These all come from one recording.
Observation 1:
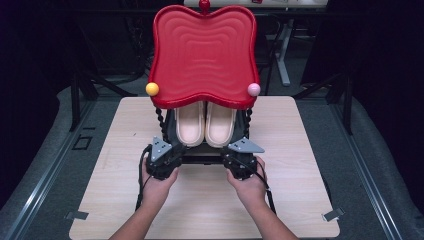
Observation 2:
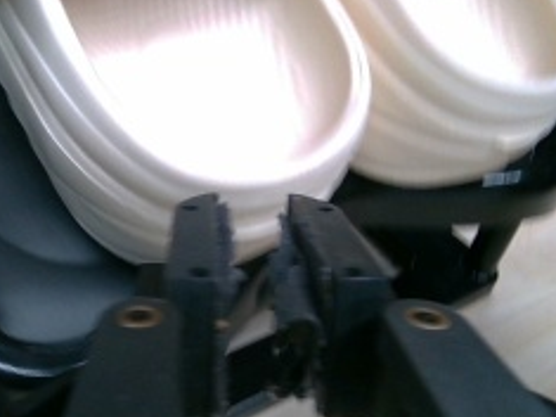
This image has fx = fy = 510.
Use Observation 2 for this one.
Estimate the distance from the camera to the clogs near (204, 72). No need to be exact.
149 millimeters

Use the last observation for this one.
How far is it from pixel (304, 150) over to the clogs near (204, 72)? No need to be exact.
38 millimeters

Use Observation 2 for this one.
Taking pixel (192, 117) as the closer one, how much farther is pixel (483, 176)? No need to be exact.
55 millimeters

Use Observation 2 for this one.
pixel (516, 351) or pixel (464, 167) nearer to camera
pixel (464, 167)

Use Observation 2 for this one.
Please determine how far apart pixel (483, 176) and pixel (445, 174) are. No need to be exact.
21 millimeters

